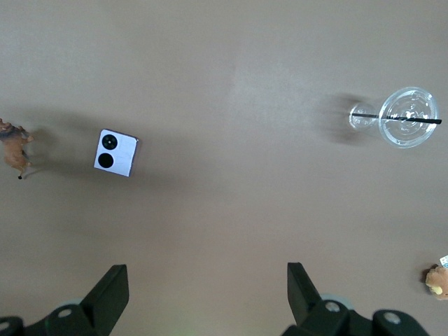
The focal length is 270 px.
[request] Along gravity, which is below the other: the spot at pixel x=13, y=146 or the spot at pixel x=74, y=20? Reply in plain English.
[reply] The spot at pixel x=74, y=20 is lower.
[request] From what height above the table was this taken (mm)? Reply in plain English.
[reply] The camera is at 578 millimeters.
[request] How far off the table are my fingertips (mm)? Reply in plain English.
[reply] I'd estimate 429 millimeters.
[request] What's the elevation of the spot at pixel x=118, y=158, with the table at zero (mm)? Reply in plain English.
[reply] Its height is 15 millimeters.
